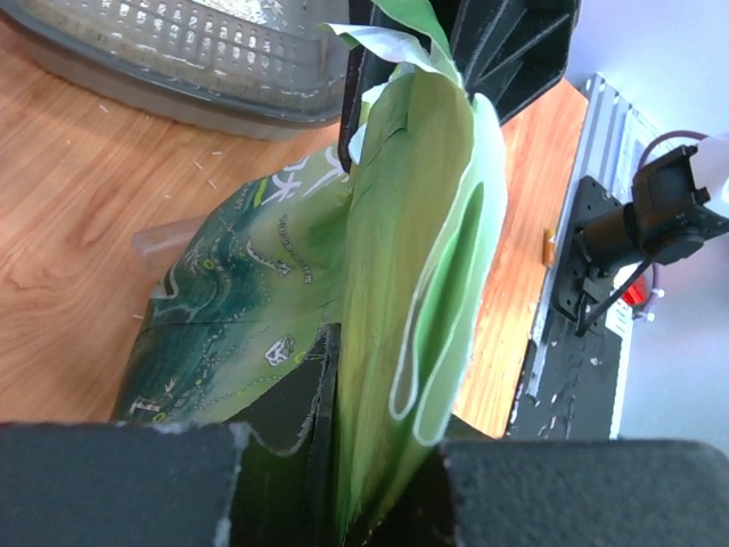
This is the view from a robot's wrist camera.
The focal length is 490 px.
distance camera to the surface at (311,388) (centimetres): 9.7
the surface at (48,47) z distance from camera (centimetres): 28.5
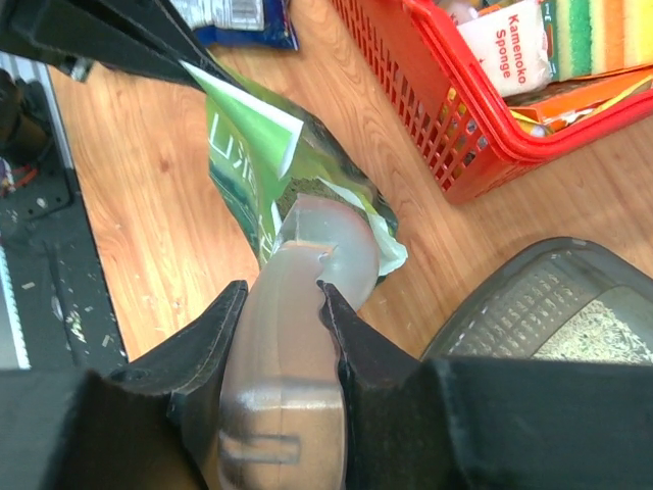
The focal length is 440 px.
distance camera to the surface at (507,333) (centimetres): 41.8
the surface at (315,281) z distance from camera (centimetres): 14.0
